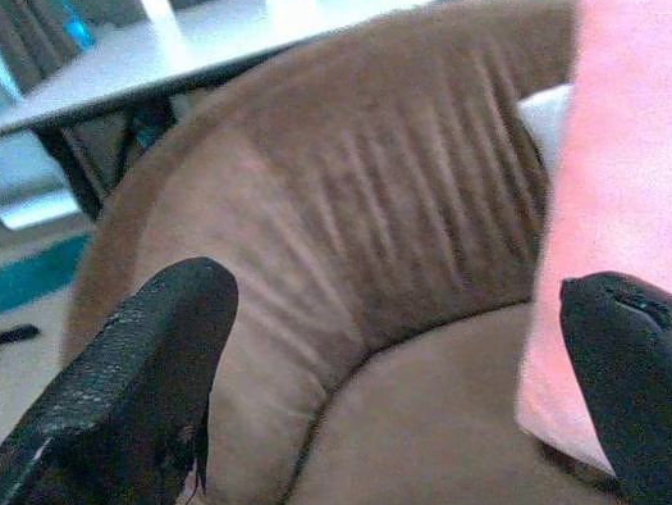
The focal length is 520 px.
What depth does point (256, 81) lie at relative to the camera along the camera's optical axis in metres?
0.63

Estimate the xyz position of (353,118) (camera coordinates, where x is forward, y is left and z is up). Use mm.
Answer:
(603, -22, 155)

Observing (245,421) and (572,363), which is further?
(245,421)

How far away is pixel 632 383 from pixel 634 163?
28.7 centimetres

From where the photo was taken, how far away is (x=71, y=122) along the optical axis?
2.551ft

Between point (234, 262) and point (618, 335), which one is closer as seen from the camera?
point (618, 335)

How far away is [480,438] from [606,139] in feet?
1.10

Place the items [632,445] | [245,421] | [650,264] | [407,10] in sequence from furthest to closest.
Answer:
[407,10], [245,421], [650,264], [632,445]

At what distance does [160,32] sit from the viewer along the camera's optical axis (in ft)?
3.48

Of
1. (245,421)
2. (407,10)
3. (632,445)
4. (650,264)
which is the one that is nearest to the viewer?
(632,445)

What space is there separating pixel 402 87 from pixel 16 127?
571 mm

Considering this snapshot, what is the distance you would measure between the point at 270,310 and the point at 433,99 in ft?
1.01

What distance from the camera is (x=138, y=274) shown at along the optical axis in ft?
1.60

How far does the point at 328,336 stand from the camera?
624 mm

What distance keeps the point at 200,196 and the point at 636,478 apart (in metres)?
0.52

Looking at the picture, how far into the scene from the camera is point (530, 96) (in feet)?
1.88

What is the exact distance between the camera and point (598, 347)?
0.281 ft

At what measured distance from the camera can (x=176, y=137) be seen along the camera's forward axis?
59.9 centimetres

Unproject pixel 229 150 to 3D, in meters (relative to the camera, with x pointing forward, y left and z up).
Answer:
(0.580, 0.116, 0.113)

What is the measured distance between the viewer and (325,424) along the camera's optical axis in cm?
61.8

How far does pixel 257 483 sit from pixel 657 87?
1.569 feet

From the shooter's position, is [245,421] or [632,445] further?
[245,421]

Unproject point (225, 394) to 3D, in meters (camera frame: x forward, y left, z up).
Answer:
(0.499, 0.104, -0.135)
